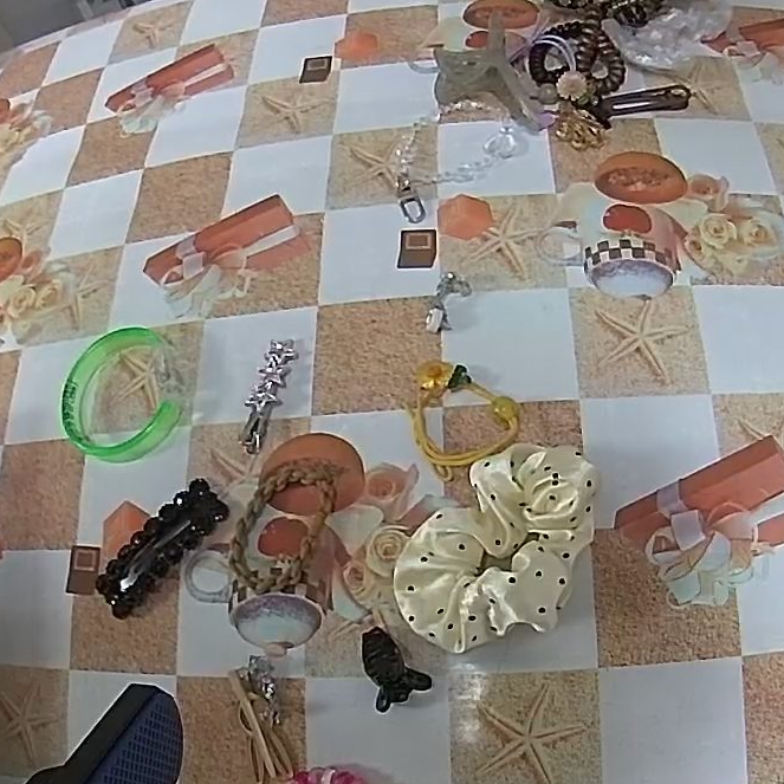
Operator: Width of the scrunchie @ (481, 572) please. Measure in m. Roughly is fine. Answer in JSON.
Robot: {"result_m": 0.07}
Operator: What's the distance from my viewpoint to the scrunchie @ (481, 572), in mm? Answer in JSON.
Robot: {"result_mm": 314}
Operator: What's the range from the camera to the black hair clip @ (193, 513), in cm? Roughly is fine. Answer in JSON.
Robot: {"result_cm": 34}
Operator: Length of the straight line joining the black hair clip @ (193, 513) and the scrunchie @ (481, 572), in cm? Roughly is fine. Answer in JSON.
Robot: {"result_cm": 15}
